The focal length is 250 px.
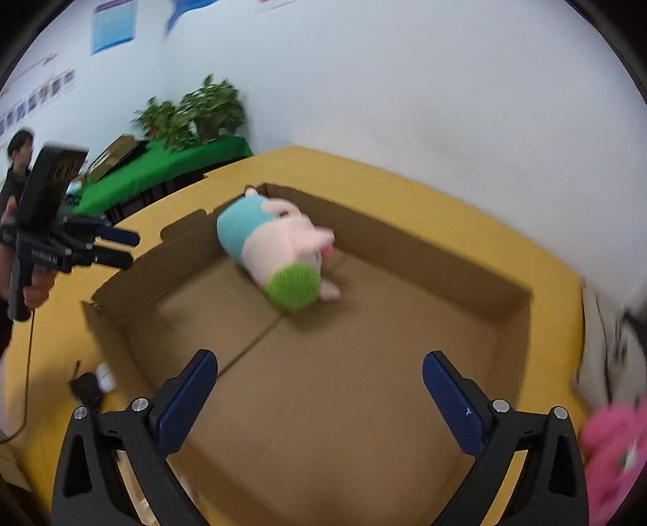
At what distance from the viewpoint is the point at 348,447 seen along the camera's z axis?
0.623 ft

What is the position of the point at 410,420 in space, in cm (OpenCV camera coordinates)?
(9.0, 14.1, 20.5)

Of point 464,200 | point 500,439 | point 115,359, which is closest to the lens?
point 500,439

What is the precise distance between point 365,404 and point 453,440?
0.10 meters

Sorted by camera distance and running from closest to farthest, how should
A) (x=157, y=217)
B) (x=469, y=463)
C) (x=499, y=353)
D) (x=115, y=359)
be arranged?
(x=469, y=463) → (x=115, y=359) → (x=499, y=353) → (x=157, y=217)

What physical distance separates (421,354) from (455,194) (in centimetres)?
53.5

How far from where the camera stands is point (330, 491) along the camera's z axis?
0.16 meters

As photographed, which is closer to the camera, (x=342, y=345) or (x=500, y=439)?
(x=500, y=439)

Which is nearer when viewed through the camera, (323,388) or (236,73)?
(323,388)

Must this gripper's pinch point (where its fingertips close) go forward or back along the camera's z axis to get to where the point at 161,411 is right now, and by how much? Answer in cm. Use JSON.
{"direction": "back", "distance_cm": 7.0}

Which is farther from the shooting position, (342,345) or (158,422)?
(342,345)

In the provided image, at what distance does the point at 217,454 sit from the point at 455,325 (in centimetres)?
31.0

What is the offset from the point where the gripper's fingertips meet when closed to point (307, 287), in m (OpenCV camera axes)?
(-0.013, -0.027, 0.119)

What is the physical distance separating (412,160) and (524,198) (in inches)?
13.37

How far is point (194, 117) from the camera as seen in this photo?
0.86m

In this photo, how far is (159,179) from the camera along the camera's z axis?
870 mm

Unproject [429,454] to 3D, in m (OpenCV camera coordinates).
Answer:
(0.105, 0.171, 0.177)

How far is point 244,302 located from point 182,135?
1.19 metres

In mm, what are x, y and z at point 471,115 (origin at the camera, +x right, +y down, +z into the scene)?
(378, -404, 434)

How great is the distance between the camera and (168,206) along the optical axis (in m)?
0.53

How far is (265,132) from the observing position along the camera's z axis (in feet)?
3.18

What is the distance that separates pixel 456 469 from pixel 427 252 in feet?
0.83

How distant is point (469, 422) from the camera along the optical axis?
6.1 centimetres

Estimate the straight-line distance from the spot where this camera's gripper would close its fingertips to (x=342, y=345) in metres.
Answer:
0.15

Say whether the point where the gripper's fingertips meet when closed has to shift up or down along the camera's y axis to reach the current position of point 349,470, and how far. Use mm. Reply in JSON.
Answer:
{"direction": "down", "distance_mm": 137}

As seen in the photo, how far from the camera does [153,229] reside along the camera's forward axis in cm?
46.1

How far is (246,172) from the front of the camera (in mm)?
668
